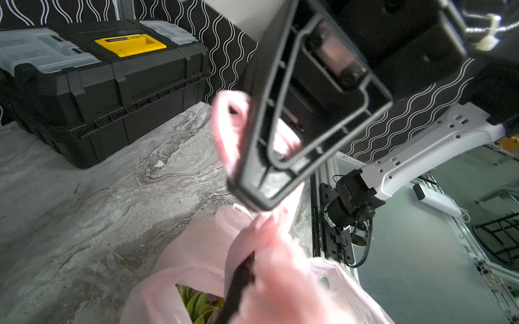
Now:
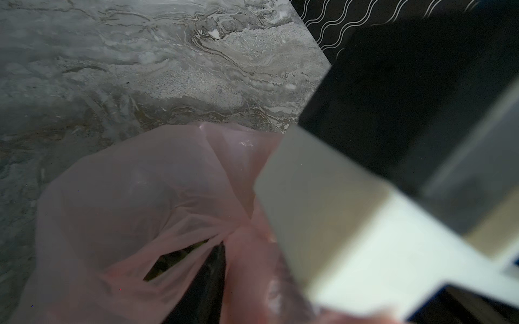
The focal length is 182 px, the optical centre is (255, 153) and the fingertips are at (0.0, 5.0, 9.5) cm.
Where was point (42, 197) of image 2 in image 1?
out of view
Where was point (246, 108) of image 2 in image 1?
[204, 201]
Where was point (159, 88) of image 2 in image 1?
[133, 232]
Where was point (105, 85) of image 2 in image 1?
[92, 257]
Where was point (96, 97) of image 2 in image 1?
[89, 271]
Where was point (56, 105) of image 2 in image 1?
[61, 297]
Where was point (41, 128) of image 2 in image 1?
[56, 322]
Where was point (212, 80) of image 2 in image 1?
[170, 198]
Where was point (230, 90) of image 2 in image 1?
[187, 196]
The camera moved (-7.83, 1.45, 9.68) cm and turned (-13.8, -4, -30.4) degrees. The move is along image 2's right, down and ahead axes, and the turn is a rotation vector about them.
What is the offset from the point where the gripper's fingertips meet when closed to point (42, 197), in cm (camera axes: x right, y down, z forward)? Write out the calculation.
In image 1: out of view, so can't triangulate
Depth by eye ≈ 16.7 cm
Right of the camera ≈ -19.7 cm
Down from the camera ≈ 3.8 cm
From the fingertips = (right, down, depth) − fingertips = (-19.7, 3.8, 16.7) − (0.0, 5.0, 9.5) = (-19.7, -1.2, 7.2) cm
Would the fingertips close on that exact spot? no
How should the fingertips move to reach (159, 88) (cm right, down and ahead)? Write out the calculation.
In image 1: (133, 232)
Lens distortion: small, but non-square pixels can throw off triangulation
Depth by eye ≈ 24.8 cm
Right of the camera ≈ -13.1 cm
Down from the camera ≈ -8.3 cm
From the fingertips = (right, down, depth) − fingertips = (-13.1, -8.3, 24.8) − (0.0, 5.0, 9.5) = (-13.1, -13.3, 15.3) cm
Would the fingertips close on that exact spot? no
